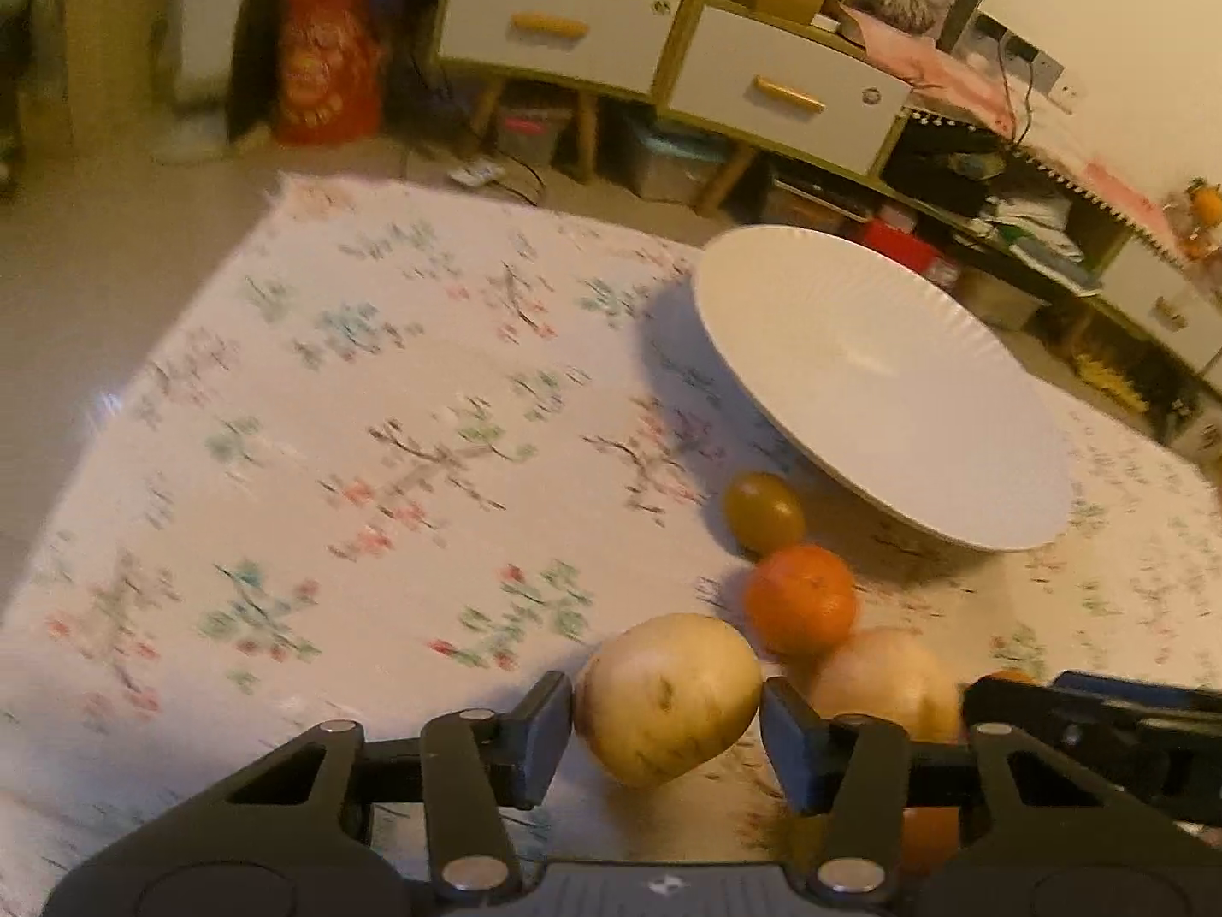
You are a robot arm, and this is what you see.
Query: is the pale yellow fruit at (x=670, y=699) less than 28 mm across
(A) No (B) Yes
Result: (A)
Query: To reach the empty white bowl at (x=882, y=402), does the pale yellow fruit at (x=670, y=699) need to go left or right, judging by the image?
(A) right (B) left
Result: (A)
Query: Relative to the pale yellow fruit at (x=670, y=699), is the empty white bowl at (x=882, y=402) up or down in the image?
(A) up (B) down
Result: (A)
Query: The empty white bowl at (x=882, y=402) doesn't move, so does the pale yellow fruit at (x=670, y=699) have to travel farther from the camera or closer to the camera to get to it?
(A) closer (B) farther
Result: (B)
